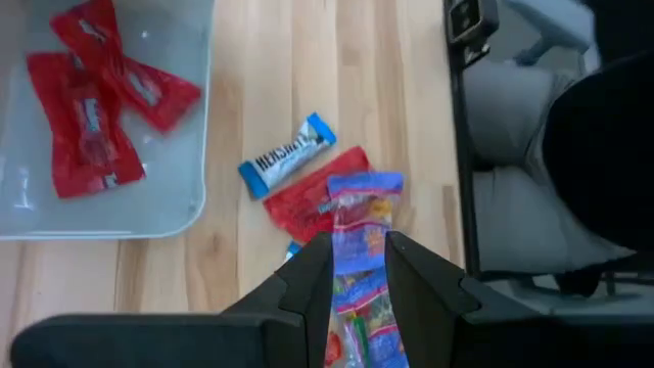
Estimate the camera's range to the point at (461, 149). Answer in a sentence. Answer: The depth of the point at (461, 149) is 368 mm.
which one closer to camera, the point at (180, 240) or the point at (310, 113)? Answer in a sentence. Answer: For the point at (180, 240) versus the point at (310, 113), closer to the camera is the point at (180, 240).
the camera and the point at (205, 246) less than 580 mm apart? Answer: yes
Do you think the point at (264, 284) or the point at (18, 291) is closer to the camera? Answer in a sentence. Answer: Checking the point at (264, 284) against the point at (18, 291), the one with less depth is the point at (264, 284).
I'd like the distance from the camera to the point at (68, 164). Answer in a sentence. Answer: In camera coordinates, the point at (68, 164) has a depth of 222 mm.
Taking depth into account, what's the distance between the point at (205, 246) and the point at (68, 164)? Answer in a sentence. Answer: The real-world distance between the point at (205, 246) and the point at (68, 164) is approximately 108 mm.
